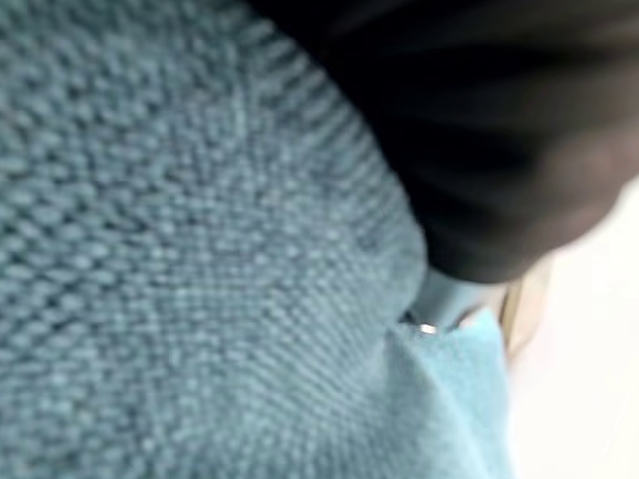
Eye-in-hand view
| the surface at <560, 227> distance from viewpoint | 0.070 metres |
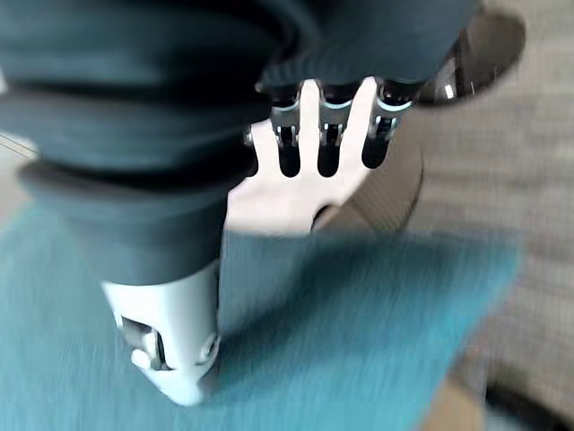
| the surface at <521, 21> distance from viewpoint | 0.752 metres |
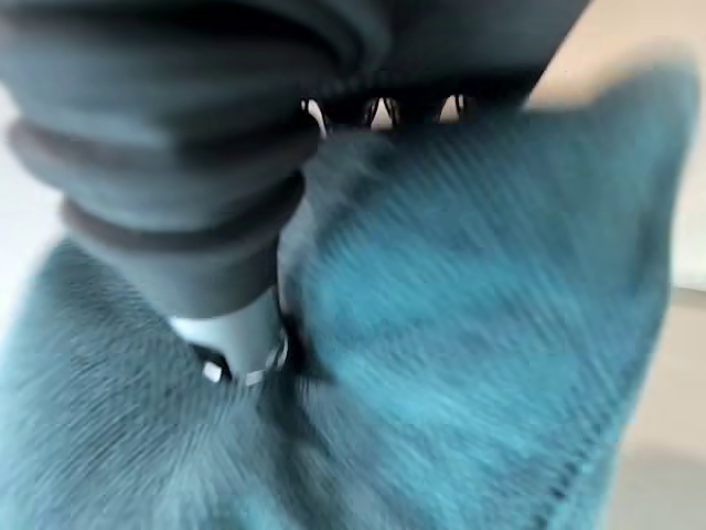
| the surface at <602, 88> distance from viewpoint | 0.090 metres |
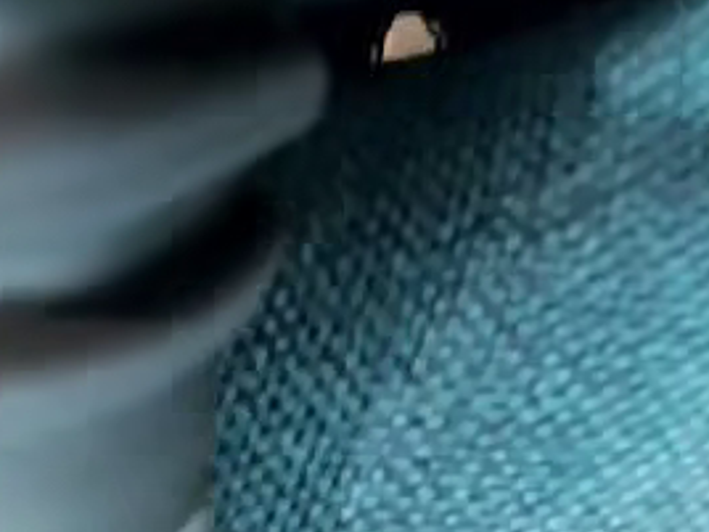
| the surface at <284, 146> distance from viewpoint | 0.077 metres |
